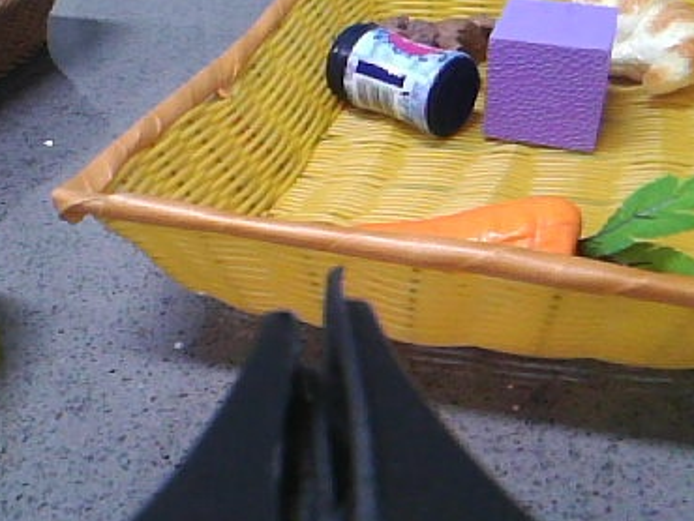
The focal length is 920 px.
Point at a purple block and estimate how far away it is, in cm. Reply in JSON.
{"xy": [552, 45], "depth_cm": 46.5}
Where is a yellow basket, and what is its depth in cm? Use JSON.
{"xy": [242, 180], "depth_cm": 44.5}
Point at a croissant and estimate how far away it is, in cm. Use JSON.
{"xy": [664, 49], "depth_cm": 51.5}
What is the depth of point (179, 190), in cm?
40.2
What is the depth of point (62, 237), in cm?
46.2
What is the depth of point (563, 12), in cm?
50.1
